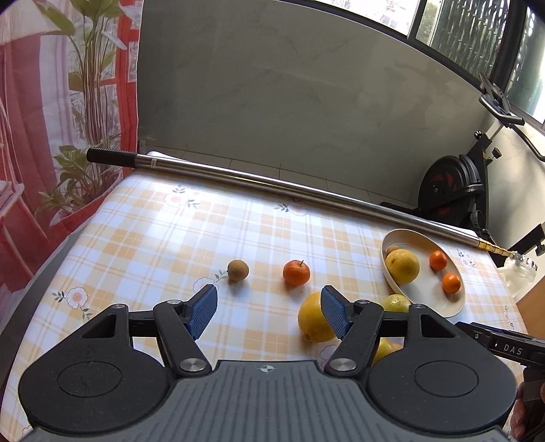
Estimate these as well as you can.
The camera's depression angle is 40°.
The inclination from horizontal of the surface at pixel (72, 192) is 87°.
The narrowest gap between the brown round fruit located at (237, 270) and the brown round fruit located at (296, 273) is 5 centimeters.
